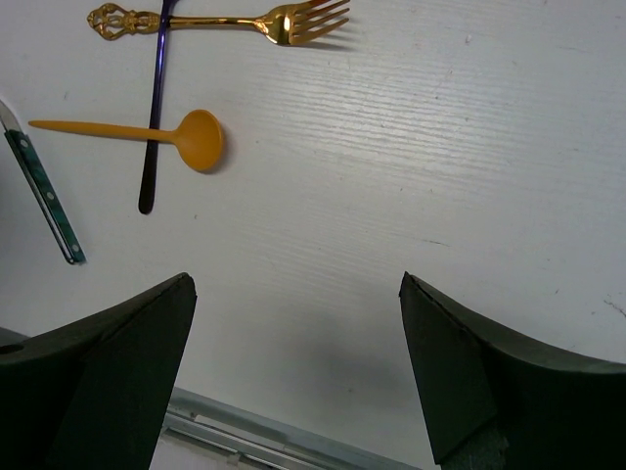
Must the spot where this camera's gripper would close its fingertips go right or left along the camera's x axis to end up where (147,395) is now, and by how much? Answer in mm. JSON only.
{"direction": "left", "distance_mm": 40}

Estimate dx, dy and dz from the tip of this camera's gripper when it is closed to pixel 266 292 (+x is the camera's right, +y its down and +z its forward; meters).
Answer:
(-0.028, 0.021, 0.128)

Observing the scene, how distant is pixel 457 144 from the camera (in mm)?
244

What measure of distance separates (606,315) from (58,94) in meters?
0.421

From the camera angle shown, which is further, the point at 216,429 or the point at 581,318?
the point at 216,429

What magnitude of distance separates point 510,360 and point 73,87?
347 millimetres

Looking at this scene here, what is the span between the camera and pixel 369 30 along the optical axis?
249 mm

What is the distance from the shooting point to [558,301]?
239mm

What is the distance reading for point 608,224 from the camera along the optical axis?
230mm

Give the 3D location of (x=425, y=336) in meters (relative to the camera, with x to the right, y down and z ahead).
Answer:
(0.035, 0.029, 0.117)

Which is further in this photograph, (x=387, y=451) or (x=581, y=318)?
(x=387, y=451)

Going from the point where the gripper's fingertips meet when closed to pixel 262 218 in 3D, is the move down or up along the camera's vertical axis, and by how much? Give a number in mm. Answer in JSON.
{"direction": "up", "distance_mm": 32}

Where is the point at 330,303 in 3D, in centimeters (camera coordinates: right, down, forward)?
(1.2, 4.3, 26.9)

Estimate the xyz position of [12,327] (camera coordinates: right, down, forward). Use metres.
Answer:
(-0.260, 0.075, 0.326)

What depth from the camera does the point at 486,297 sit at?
0.814 ft

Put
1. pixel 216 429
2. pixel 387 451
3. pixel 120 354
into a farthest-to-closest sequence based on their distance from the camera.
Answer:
1. pixel 216 429
2. pixel 387 451
3. pixel 120 354

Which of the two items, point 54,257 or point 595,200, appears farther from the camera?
point 54,257

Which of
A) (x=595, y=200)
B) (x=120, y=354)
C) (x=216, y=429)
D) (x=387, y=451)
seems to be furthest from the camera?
(x=216, y=429)

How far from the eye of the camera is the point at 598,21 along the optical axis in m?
0.223

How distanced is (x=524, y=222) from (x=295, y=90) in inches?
6.81

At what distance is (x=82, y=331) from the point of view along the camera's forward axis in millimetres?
88

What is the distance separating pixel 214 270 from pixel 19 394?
22.5 cm

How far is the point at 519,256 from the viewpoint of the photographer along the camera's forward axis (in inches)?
9.53

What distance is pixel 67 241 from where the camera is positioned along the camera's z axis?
300 millimetres

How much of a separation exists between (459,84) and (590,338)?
17.9cm

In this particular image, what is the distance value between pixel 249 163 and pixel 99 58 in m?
0.146

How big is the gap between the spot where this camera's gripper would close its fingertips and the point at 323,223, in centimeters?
12.0
